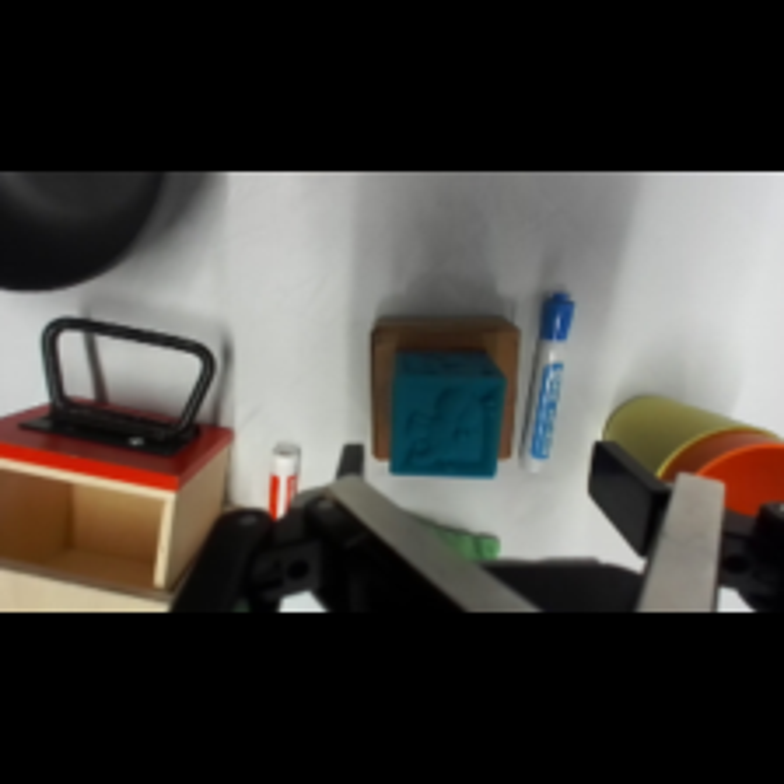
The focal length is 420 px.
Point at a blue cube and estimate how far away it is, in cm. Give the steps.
Pixel: (446, 411)
Endpoints: (393, 416), (502, 416)
Apparent size = 502 - 393 = 109 px
Physical size ~ 5.3 cm
Distance = focal length * physical size / apparent size = 420 * 5.3 / 109 = 20.4 cm
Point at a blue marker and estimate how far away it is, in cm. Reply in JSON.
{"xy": [558, 313], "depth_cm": 26.4}
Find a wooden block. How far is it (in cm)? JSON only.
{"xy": [498, 337], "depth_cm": 24.7}
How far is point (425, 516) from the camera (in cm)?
32.4
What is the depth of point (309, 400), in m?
0.298
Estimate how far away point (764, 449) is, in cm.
23.1
